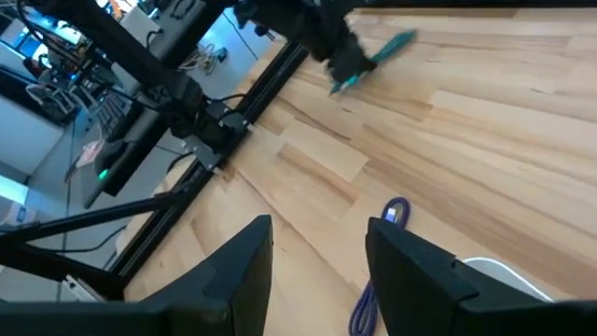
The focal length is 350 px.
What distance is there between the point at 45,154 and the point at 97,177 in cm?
485.5

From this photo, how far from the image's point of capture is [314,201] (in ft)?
1.58

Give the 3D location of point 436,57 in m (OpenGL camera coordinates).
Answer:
(0.188, 0.150, -0.479)

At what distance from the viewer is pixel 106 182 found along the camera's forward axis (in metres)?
0.91

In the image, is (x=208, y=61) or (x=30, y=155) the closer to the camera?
(x=208, y=61)

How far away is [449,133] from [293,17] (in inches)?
9.36

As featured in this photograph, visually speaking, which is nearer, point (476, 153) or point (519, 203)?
point (519, 203)

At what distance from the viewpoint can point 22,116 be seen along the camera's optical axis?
178.38 inches

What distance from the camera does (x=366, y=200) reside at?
16.83 inches

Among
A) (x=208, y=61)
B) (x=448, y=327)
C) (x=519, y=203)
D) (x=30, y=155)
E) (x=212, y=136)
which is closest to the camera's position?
(x=448, y=327)

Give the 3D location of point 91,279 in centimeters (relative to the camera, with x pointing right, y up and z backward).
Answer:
(-39.1, -21.0, -64.8)

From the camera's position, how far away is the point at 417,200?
0.38m

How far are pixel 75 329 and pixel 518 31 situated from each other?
1.668ft

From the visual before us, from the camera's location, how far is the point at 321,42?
0.48 meters

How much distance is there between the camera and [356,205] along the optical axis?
434 mm

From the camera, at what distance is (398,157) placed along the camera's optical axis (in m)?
0.43

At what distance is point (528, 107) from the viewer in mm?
362

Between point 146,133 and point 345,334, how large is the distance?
0.79 metres

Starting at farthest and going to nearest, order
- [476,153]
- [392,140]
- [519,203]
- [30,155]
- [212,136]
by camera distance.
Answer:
[30,155]
[212,136]
[392,140]
[476,153]
[519,203]

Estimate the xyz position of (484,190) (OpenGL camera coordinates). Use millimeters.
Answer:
(183, -22, -346)

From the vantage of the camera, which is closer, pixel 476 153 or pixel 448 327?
pixel 448 327

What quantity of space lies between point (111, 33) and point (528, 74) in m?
0.55

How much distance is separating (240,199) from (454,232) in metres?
0.35
